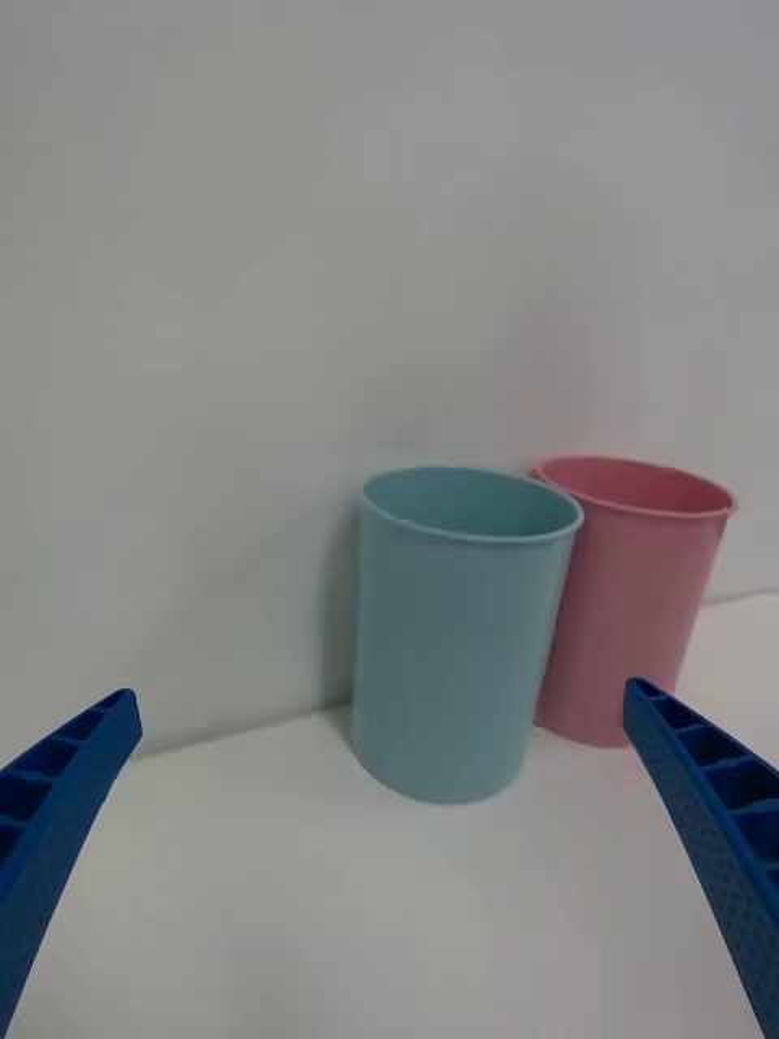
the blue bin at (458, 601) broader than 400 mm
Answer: no
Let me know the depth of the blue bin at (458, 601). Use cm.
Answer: around 42.2 cm
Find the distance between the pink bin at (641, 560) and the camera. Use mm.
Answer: around 487 mm
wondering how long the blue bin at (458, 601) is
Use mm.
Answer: around 265 mm
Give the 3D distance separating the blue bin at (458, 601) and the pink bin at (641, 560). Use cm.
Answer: around 16.3 cm
